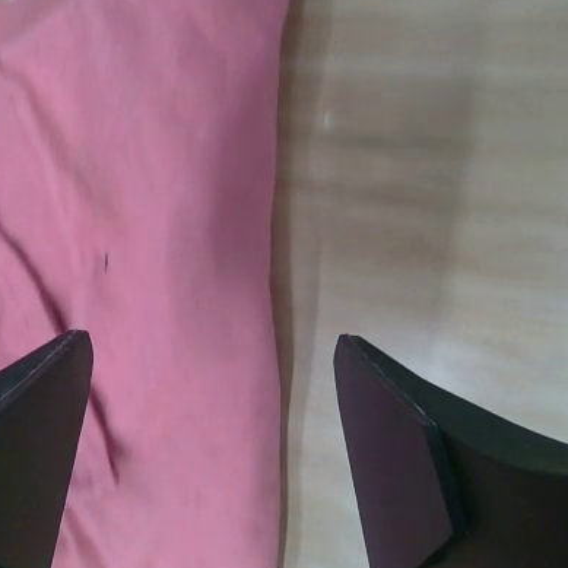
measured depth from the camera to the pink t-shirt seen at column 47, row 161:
23cm
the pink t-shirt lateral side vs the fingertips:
left
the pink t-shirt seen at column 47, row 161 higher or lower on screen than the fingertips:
higher
